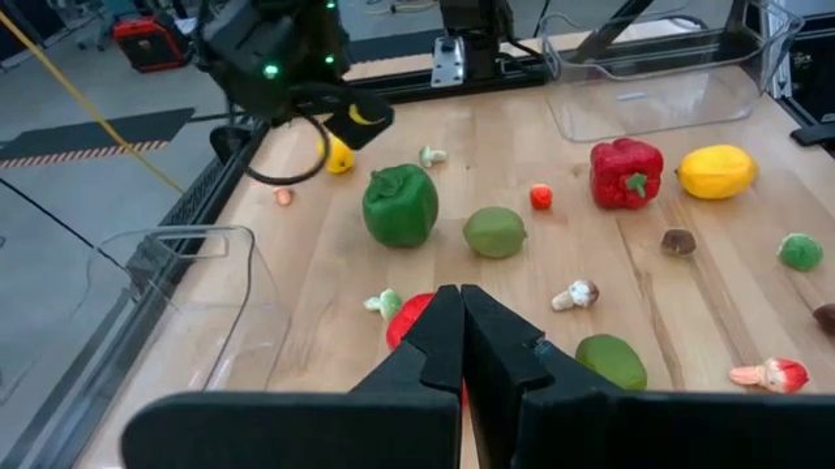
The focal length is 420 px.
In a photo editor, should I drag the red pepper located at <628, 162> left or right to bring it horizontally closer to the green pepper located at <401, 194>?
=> left
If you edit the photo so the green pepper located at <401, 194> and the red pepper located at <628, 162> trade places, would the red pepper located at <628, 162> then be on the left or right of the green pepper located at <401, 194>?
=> left
